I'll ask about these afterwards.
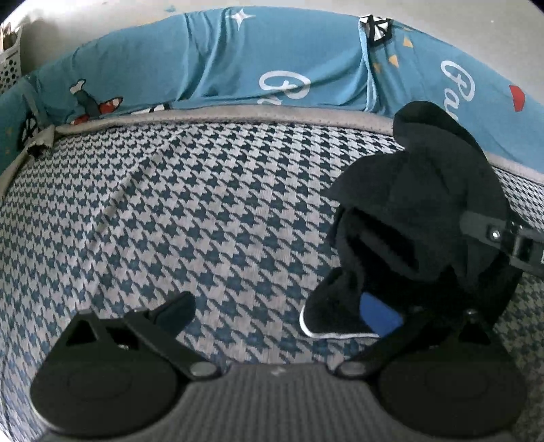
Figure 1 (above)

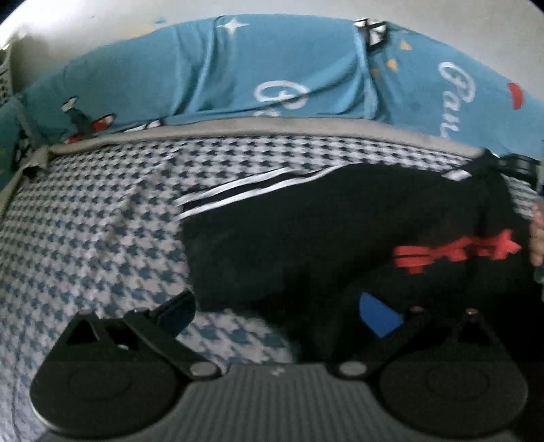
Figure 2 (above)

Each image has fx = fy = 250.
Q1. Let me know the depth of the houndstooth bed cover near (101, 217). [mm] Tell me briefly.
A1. The houndstooth bed cover near (101, 217) sits about 249 mm away.

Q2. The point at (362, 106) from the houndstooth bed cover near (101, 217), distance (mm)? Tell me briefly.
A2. Best guess: 387 mm.

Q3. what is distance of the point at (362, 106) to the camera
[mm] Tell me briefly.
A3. Close to 330 mm.

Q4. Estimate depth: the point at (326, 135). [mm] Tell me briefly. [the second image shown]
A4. Roughly 334 mm from the viewpoint.

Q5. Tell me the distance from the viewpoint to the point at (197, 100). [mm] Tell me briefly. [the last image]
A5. Roughly 332 mm from the viewpoint.

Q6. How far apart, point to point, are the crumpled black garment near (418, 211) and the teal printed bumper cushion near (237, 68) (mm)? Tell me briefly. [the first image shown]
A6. Close to 336 mm.

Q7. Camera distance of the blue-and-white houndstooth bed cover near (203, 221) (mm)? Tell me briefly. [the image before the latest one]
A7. 239 mm or so.

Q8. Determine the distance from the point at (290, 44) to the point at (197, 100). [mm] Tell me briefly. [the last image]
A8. 162 mm or so.

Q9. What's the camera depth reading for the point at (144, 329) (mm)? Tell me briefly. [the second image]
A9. Somewhere near 76 mm.

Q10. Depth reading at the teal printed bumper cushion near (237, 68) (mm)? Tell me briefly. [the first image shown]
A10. The teal printed bumper cushion near (237, 68) sits about 323 mm away.

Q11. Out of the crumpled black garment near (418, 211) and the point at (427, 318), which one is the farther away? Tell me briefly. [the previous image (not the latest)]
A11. My answer is the crumpled black garment near (418, 211).

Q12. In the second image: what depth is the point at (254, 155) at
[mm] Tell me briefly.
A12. The point at (254, 155) sits about 306 mm away.

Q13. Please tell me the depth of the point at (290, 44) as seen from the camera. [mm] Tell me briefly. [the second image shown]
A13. About 285 mm.

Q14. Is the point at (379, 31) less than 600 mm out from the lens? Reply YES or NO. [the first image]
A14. YES

